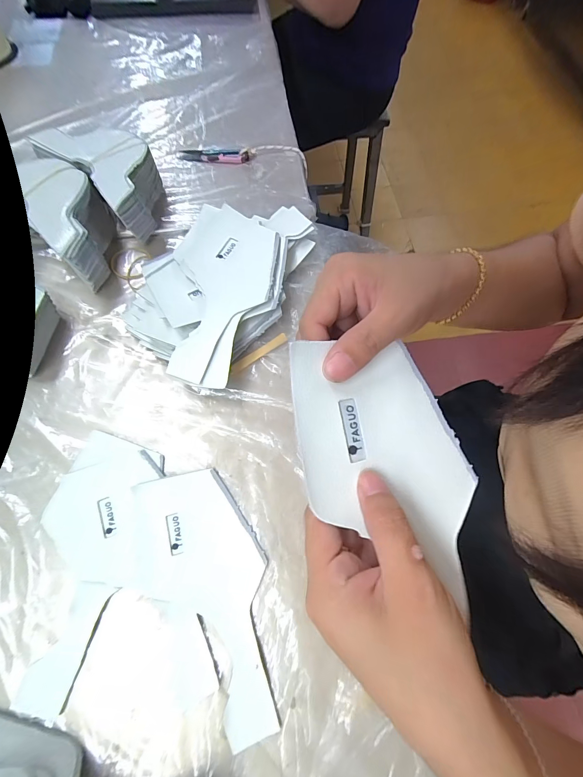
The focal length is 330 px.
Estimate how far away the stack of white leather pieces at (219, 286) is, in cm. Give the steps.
Opposite edges: (293, 206), (166, 372)
Real size ≈ 24.3 cm
Apparent size = √((293 - 166)² + (372 - 206)²) = 209 px
Depth = focal length · real size / apparent size = 330 · 24.3 / 209 = 38.4 cm
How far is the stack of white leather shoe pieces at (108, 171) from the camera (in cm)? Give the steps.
Opposite edges: (34, 134), (152, 233)
Real size ≈ 19.6 cm
Apparent size = √((152 - 34)² + (233 - 134)²) = 154 px
Depth = focal length · real size / apparent size = 330 · 19.6 / 154 = 42.0 cm
